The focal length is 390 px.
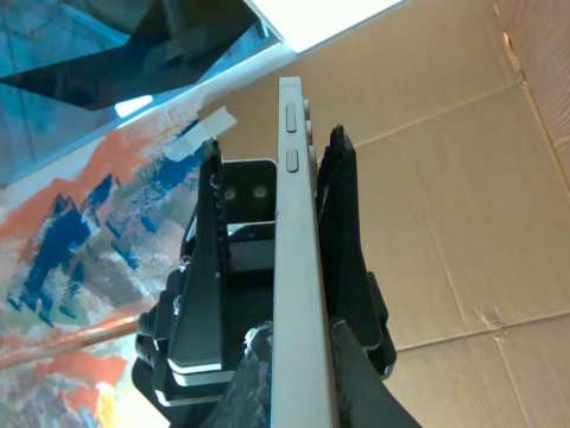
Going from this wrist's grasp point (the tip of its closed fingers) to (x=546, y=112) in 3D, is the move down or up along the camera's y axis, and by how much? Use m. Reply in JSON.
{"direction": "up", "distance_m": 0.189}

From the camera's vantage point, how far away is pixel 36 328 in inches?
41.11

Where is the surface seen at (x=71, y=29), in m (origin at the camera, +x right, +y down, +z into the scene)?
(-0.342, -0.297, 0.616)

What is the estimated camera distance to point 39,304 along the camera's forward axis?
1.036m

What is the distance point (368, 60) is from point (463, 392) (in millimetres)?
618

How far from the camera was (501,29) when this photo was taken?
63.1 cm

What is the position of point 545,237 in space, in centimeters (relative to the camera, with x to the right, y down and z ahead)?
(42.2, 3.7, 61.3)

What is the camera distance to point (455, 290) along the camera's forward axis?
2.180 ft

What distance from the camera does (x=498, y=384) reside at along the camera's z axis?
642 mm

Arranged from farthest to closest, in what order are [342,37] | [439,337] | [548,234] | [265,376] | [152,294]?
[152,294] → [342,37] → [439,337] → [548,234] → [265,376]

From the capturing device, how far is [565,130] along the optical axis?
0.532 m

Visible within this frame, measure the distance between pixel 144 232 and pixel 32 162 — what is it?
385 millimetres

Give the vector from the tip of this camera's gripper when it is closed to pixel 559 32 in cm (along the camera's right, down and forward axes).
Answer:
(32.7, -25.1, 35.5)

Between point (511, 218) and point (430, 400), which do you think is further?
point (430, 400)

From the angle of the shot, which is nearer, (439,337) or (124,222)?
(439,337)

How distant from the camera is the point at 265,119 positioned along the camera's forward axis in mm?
789

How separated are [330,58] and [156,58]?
33.9cm

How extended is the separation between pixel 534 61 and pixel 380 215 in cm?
33.3

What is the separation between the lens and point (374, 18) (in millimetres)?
708

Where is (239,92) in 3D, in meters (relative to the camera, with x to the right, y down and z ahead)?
(-0.096, -0.257, 0.812)

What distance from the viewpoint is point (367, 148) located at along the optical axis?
2.342 feet

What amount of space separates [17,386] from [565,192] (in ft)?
4.541

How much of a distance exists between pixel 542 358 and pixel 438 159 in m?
0.366

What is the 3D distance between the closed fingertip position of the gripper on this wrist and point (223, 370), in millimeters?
44

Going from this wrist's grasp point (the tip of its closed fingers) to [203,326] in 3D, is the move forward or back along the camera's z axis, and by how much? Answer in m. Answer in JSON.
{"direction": "forward", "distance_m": 0.035}

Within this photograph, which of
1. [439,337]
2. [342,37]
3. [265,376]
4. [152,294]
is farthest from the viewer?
[152,294]

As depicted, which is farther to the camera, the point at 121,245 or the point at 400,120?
the point at 121,245
